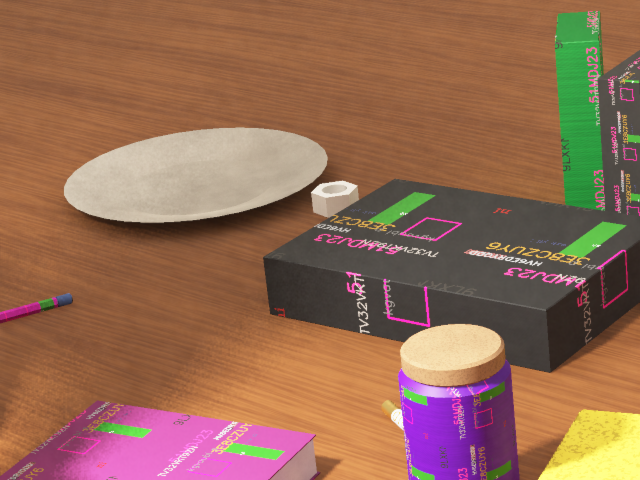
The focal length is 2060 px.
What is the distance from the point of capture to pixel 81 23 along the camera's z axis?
2674mm

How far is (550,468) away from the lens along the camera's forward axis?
137.5 centimetres

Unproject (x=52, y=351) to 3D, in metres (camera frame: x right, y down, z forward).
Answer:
(-0.223, 0.093, 1.720)

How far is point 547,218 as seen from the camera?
1734mm

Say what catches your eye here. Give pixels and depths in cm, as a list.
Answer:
- box (580, 106): 182.5 cm

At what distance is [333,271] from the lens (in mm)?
1680

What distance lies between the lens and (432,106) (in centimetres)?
220.9

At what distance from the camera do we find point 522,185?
1.962 meters

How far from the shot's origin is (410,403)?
4.422 feet

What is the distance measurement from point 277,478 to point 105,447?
0.137 m

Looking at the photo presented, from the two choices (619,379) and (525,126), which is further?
(525,126)

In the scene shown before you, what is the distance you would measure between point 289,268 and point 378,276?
8.9 centimetres

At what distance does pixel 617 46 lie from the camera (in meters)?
2.337

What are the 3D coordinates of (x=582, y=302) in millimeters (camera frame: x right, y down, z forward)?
(204, 49, 1607)

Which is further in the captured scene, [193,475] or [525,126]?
[525,126]

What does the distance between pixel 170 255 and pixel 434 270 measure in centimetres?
32.9

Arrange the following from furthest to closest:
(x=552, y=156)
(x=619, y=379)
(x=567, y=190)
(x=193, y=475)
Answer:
(x=552, y=156) → (x=567, y=190) → (x=619, y=379) → (x=193, y=475)

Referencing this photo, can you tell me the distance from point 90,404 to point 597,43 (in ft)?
1.802
